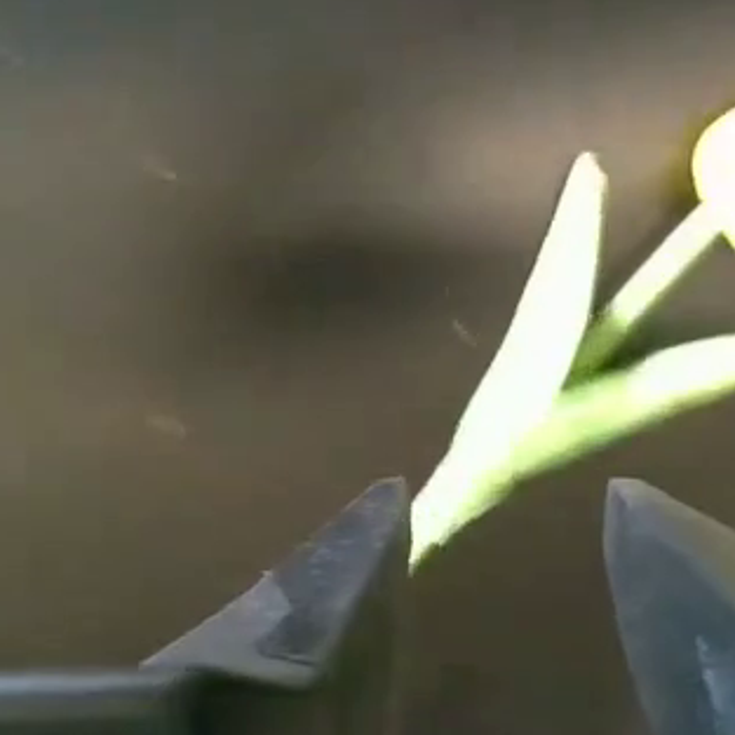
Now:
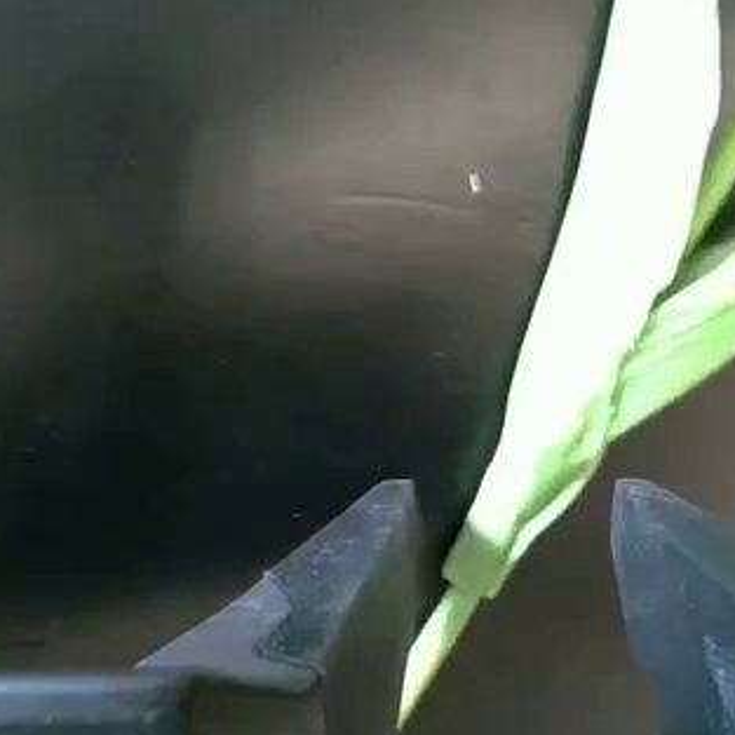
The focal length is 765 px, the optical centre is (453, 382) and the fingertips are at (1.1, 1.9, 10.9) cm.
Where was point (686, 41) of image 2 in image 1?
[577, 267]
